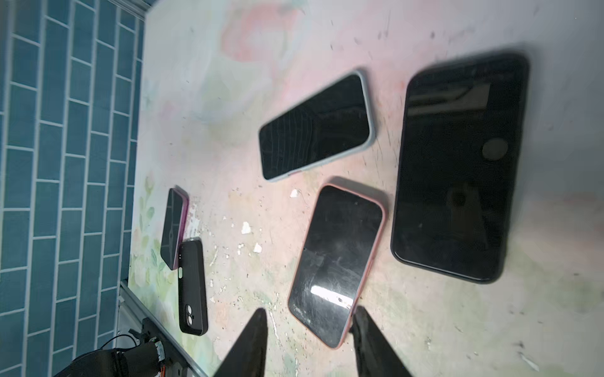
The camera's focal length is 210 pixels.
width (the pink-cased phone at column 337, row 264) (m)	0.075
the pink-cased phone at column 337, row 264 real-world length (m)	0.151
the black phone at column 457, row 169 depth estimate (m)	0.158
